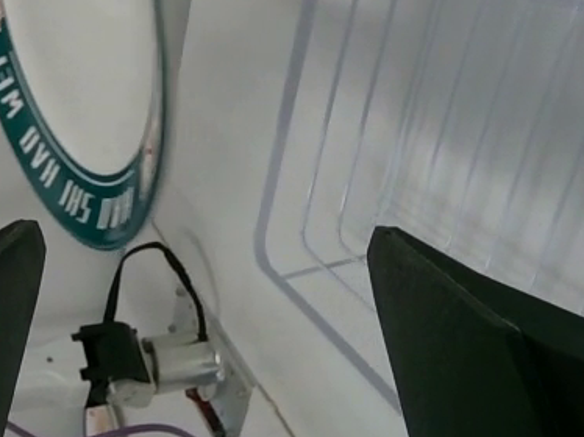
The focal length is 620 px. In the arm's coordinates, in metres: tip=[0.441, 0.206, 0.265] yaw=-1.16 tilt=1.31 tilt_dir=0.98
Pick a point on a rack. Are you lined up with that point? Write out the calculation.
Rack: pixel (494, 83)
Spot straight below the gripper: right of the picture
Error right in the picture ~ -0.126 m
Error up in the picture ~ 0.086 m
Picture right, in the arm's axes = (cos(yaw), sin(yaw)) = (cos(-1.16), sin(-1.16)) = (0.399, -0.917)
Picture up, in the arm's axes = (-sin(yaw), cos(yaw)) = (0.917, 0.399)
Move = error right * picture right + error up * picture up = -0.126 * (0.399, -0.917) + 0.086 * (0.917, 0.399) = (0.029, 0.150) m
New position = tip + move = (0.441, 0.206) + (0.029, 0.150) = (0.470, 0.356) m
Length of the move = sqrt(0.029**2 + 0.150**2) = 0.153 m
Lined up (within 0.02 m)? 0.153 >= 0.02, so no
